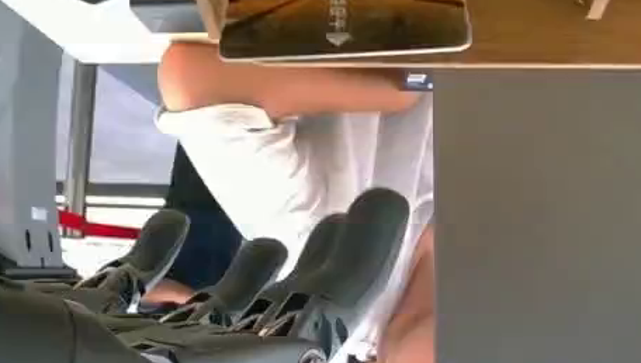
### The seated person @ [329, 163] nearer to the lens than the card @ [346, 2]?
no

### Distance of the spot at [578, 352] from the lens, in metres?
The spot at [578, 352] sits about 0.319 metres away.

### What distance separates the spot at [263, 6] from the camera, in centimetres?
The depth is 14.2 centimetres.

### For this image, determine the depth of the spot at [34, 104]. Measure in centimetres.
Somewhere near 129.5 centimetres.

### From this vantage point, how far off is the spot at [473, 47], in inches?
It's about 6.7 inches away.

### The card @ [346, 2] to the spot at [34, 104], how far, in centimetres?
I get 132.7 centimetres.

